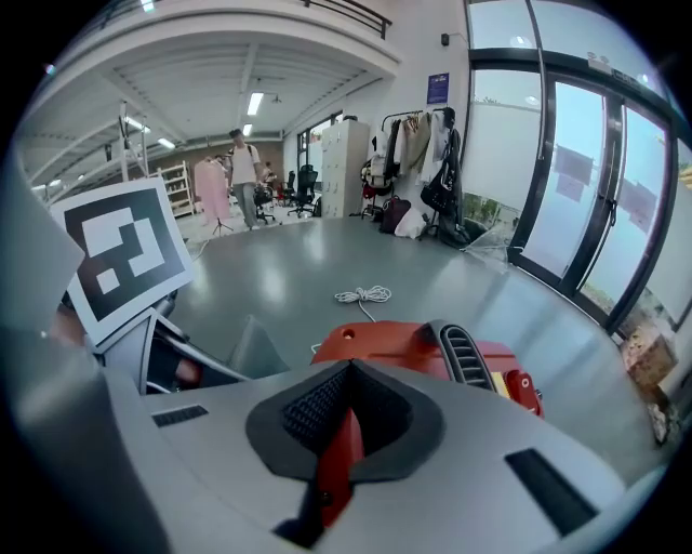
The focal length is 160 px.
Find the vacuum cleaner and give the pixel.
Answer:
(416,341)

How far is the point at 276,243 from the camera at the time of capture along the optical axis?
138.3 cm

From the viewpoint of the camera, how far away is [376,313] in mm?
752

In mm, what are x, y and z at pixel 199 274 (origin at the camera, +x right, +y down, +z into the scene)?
(-1048, -33, 903)

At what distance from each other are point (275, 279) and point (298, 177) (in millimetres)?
3060

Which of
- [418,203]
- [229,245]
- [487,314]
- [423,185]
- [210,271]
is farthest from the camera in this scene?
[418,203]

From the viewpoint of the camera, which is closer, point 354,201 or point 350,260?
point 350,260

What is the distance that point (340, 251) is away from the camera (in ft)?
4.30

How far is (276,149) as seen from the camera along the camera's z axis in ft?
15.81

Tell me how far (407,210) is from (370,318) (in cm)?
150.9

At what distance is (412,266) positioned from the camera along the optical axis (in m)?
1.19

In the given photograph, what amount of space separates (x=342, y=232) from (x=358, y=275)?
2.976 ft

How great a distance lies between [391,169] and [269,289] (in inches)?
78.84

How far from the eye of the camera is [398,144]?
1588 millimetres

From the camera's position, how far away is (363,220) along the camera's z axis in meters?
2.32

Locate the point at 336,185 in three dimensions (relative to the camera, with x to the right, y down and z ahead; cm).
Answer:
(-23.1, -170.1, 272.8)

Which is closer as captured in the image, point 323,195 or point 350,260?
point 350,260

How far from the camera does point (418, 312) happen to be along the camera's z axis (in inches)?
30.50
